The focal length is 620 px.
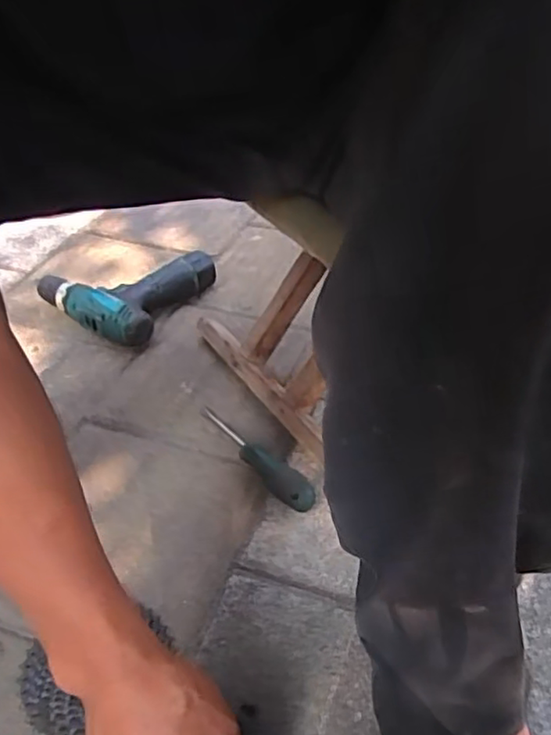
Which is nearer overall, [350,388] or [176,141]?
[350,388]

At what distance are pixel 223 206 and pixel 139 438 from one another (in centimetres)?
56.4

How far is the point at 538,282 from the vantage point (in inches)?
6.94

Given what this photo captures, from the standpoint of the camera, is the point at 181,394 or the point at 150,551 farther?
the point at 181,394

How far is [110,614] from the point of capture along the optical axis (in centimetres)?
36.1

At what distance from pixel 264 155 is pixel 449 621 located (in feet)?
1.045

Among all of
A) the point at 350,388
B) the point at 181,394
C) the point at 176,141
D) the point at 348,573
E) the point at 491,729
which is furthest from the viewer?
the point at 181,394

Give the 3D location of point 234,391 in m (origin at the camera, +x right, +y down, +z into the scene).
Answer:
(-0.048, 0.036, 0.767)

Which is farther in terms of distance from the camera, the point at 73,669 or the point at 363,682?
the point at 363,682

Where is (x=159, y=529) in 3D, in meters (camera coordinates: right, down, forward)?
(-0.116, 0.167, 0.613)

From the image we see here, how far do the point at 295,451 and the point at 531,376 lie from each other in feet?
1.672

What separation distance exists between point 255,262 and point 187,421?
35.2 cm

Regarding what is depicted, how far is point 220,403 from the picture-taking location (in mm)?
755

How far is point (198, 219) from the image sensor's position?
1119 millimetres

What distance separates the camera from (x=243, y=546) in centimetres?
59.6

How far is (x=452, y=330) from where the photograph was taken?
0.211 m

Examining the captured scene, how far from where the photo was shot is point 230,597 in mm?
548

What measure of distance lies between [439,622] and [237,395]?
502mm

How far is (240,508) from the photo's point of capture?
24.84 inches

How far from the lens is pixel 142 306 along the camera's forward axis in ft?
2.829

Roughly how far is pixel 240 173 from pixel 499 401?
32.5cm

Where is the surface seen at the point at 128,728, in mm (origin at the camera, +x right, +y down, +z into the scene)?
(-89, 222, 356)

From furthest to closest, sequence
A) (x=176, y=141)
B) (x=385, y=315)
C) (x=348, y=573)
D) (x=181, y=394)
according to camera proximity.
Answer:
(x=181, y=394) → (x=348, y=573) → (x=176, y=141) → (x=385, y=315)
